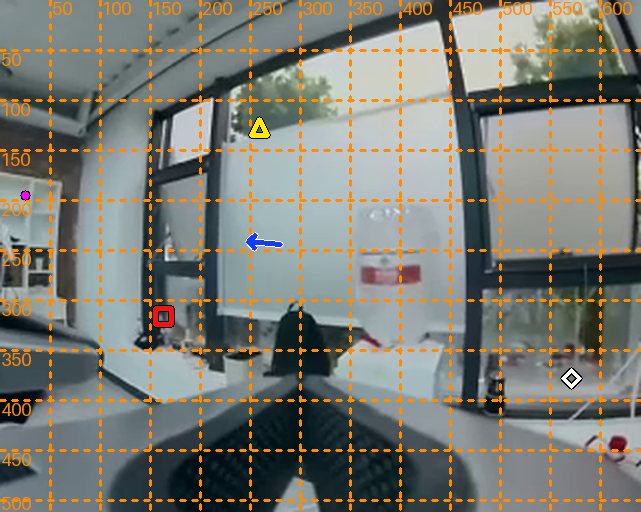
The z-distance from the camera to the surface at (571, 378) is 4 ft.
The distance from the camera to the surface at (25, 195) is 7 ft.
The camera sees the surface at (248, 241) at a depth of 7 ft.
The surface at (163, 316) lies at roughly 8 ft from the camera.
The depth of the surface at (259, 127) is 7 ft.
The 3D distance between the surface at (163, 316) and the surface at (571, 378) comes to 9 ft.
